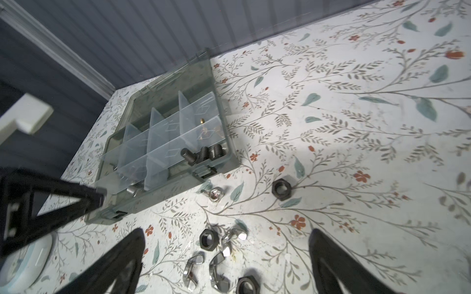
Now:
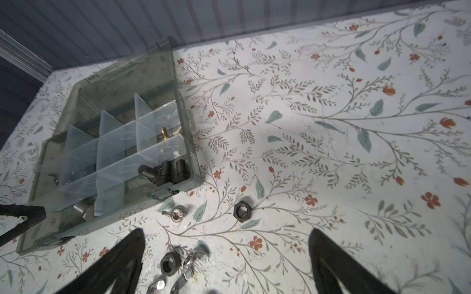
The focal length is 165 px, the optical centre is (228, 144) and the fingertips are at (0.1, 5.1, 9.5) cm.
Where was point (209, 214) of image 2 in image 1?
[246, 194]
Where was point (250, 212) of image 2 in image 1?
[290, 191]
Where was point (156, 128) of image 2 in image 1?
[196, 119]
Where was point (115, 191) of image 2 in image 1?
[160, 174]
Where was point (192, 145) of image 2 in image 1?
[228, 130]
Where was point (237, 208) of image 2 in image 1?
[276, 186]
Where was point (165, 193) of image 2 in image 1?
[204, 170]
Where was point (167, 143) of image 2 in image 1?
[205, 126]
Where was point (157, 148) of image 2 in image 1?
[197, 132]
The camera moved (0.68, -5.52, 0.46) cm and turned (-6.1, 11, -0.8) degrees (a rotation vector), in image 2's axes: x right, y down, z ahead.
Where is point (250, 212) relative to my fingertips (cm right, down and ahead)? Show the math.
Same point in image 1: (290, 191)
Lens distortion: small
Corrected for the turn = (290, 191) rotated by (6.1, -11, 0.8) degrees = (254, 171)
Parallax in y = 171 − 212 = -41 px
Pixels from centre = 171 − 144 = 27 px
Depth = (focal length × move down − pixels from centre × move ahead) / parallax = (165 × (-5.52) − 27 × 0.46) / (-41) = (-910.8 − 12.42) / (-41) = -923.22 / (-41) = 22.5 cm
Right of the camera ≈ 3.1 cm
Down from the camera ≈ 8.7 cm
Offset = (right, down, depth) − fingertips = (3.1, 8.7, 22.5) − (0.1, 5.1, 9.5) = (3.0, 3.6, 13.0) cm
Between the fingers? no
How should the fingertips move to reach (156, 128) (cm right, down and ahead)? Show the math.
Same point in image 1: (196, 119)
Lens distortion: small
Corrected for the turn = (196, 119) rotated by (6.1, -11, 0.8) degrees = (161, 98)
Parallax in y = 98 − 128 = -30 px
Pixels from centre = 98 − 144 = -46 px
Depth = (focal length × move down − pixels from centre × move ahead) / parallax = (165 × (-5.52) − (-46) × 0.46) / (-30) = (-910.8 − (-21.16)) / (-30) = -889.64 / (-30) = 29.7 cm
Right of the camera ≈ -12.8 cm
Down from the camera ≈ -2.7 cm
Offset = (right, down, depth) − fingertips = (-12.8, -2.7, 29.7) − (0.1, 5.1, 9.5) = (-12.9, -7.8, 20.2) cm
Between the fingers? no
